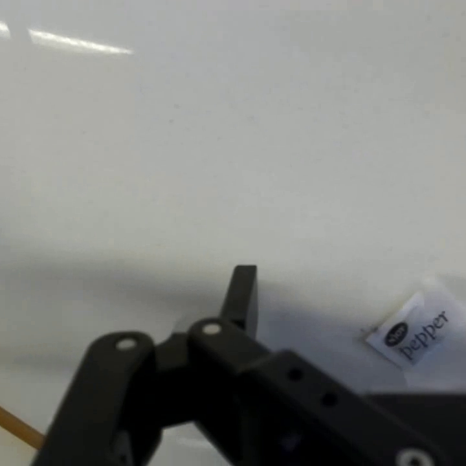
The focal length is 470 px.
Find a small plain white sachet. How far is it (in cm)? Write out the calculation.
Position in the image: (432, 316)
Endpoints: (387, 358), (451, 296)
Size in the image = sqrt((451 - 387)^2 + (358 - 296)^2) = 89 px
Physical size: about 3.8 cm
Distance from the camera = focal length * physical size / size in the image = 470 * 3.8 / 89 = 20.1 cm
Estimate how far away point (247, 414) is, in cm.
9.5
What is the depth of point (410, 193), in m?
0.18
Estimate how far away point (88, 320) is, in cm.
19.6
